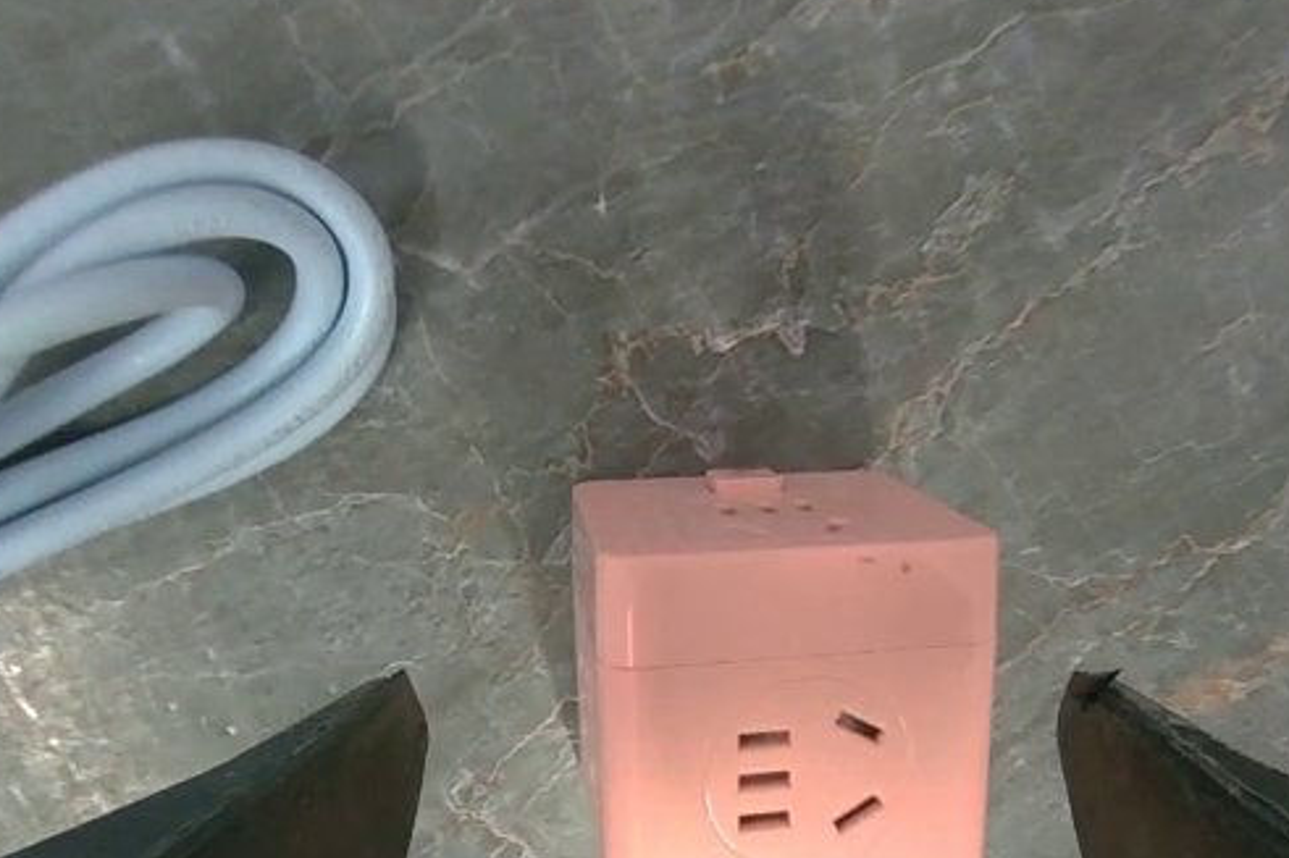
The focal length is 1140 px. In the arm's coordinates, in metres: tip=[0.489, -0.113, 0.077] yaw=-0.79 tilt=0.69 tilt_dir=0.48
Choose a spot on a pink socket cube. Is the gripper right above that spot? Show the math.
Pink socket cube: pixel (786, 596)
Going straight down, the gripper lands at: (724, 676)
Error right in the image ~ 0.009 m
Error up in the image ~ 0.012 m
Image right, in the arm's axes = (cos(yaw), sin(yaw)) = (cos(-0.79), sin(-0.79)) = (0.704, -0.710)
Image up, in the arm's axes = (-sin(yaw), cos(yaw)) = (0.710, 0.704)
Move = error right * image right + error up * image up = 0.009 * (0.704, -0.710) + 0.012 * (0.710, 0.704) = (0.015, 0.002) m
Goal = tip + move = (0.489, -0.113) + (0.015, 0.002) = (0.504, -0.111) m
Distance to move = sqrt(0.015**2 + 0.002**2) = 0.015 m
Lined up (within 0.02 m)? 0.015 < 0.02, so yes
